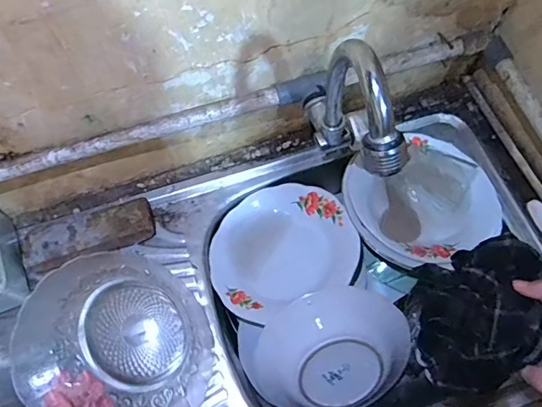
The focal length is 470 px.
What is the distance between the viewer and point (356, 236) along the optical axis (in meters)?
0.632

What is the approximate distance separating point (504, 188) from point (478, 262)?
274 mm

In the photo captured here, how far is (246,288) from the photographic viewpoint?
656 millimetres

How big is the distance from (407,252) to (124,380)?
0.374 metres

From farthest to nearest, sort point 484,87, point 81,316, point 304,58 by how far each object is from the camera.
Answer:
point 484,87 → point 304,58 → point 81,316

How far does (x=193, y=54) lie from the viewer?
51.9 cm

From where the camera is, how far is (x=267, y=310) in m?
0.621

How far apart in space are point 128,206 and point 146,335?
0.702ft

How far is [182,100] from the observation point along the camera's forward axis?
1.887 ft

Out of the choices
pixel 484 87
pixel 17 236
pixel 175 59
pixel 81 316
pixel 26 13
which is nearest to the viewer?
pixel 26 13

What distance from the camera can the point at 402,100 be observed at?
0.747 m

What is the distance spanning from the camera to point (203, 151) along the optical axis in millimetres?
691

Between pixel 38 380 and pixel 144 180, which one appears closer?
pixel 38 380

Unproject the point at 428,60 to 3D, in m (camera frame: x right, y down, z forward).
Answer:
(0.208, -0.189, 0.621)

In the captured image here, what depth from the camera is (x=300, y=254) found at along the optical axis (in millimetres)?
669

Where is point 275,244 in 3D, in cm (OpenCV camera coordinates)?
(0.7, 5.9, 68.8)

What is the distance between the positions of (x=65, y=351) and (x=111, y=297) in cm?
7.1

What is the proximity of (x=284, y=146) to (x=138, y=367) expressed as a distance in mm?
388

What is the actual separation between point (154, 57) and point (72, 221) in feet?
0.897

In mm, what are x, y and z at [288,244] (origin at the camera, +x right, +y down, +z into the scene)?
(26, 59, 683)

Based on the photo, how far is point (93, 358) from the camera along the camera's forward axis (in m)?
0.454

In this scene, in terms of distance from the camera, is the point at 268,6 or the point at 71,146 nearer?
the point at 268,6

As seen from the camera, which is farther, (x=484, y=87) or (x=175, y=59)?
(x=484, y=87)
